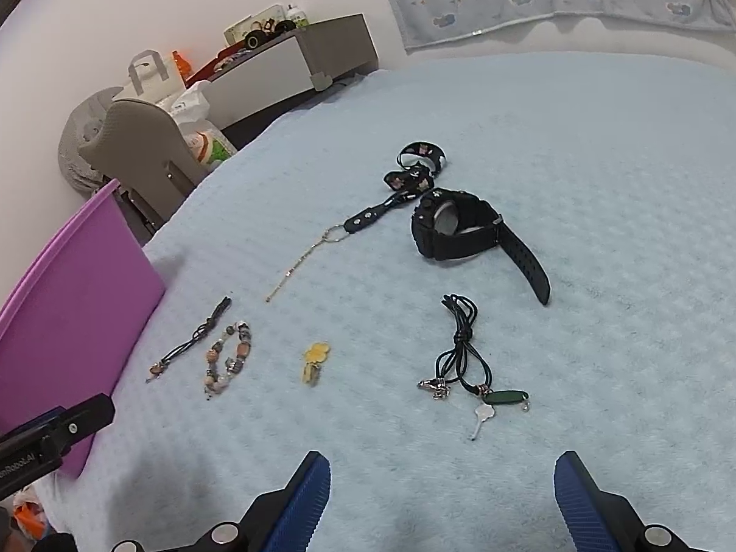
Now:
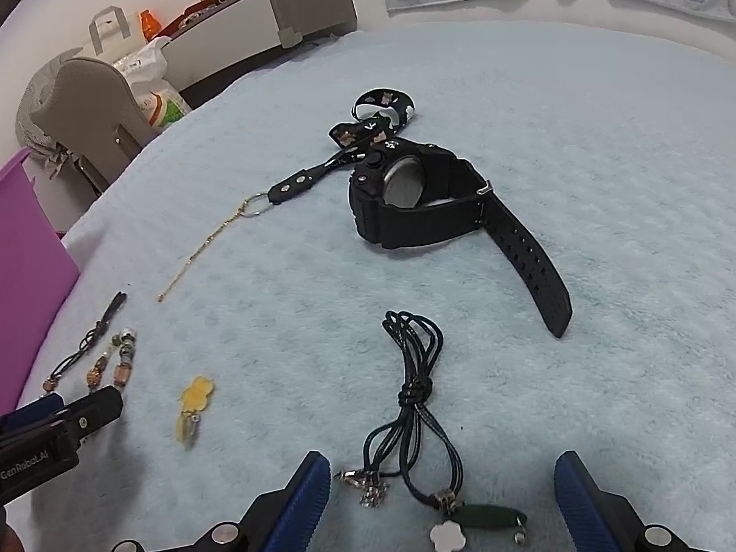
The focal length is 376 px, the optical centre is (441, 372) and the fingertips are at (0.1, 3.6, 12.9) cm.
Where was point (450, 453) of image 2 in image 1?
[484, 367]
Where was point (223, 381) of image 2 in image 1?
[335, 344]
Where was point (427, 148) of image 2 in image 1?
[459, 194]
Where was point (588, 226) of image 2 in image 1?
[567, 238]
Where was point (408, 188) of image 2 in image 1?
[449, 221]
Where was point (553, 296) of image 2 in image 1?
[539, 281]
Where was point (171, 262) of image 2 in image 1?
[269, 274]
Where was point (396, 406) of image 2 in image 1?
[452, 344]
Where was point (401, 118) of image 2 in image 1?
[436, 166]
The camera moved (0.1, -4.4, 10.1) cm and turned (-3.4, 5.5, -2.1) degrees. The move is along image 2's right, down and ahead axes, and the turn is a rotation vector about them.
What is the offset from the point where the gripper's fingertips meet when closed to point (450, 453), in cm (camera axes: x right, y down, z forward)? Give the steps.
Same point in image 1: (484, 367)
Lens distortion: small
Corrected for the turn = (484, 367) rotated by (3.4, -5.5, 2.1) degrees = (448, 346)
Parallax in y = 346 - 453 = -107 px
Pixels from centre = 346 - 372 = -26 px
Depth = (focal length * move down - pixels from centre * move ahead) / parallax = (376 * (-4.4) - (-26) * 10.1) / (-107) = (-1654.4 - (-262.6)) / (-107) = -1391.8 / (-107) = 13.0 cm
Right of the camera = (x - centre x) * depth / focal length = (450 - 441) * 13.0 / 376 = 0.3 cm
Down from the camera = (y - centre y) * depth / focal length = (453 - 372) * 13.0 / 376 = 2.8 cm
From the fingertips = (right, down, depth) - fingertips = (0.3, 2.8, 13.0) - (0.1, 3.6, 12.9) = (0.2, -0.8, 0.1) cm
If I closed now, would that point be between the fingertips? yes
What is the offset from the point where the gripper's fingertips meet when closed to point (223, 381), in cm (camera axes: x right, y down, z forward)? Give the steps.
Same point in image 1: (335, 344)
Lens distortion: too large to triangulate
Depth ~ 15.4 cm
Right of the camera ~ -10.2 cm
Down from the camera ~ 0.4 cm
From the fingertips = (right, down, depth) - fingertips = (-10.2, 0.4, 15.4) - (0.1, 3.6, 12.9) = (-10.3, -3.2, 2.5) cm
If I closed now, would that point be between the fingertips? no
